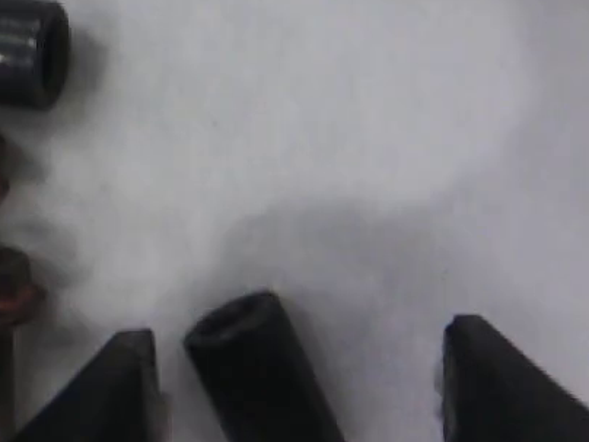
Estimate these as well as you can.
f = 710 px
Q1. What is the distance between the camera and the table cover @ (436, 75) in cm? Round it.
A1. 12 cm

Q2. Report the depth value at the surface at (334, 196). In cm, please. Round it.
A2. 12 cm

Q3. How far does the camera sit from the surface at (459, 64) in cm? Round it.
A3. 12 cm

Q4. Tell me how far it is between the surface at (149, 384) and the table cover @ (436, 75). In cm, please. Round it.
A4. 7 cm

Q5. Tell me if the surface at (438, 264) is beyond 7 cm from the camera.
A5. Yes

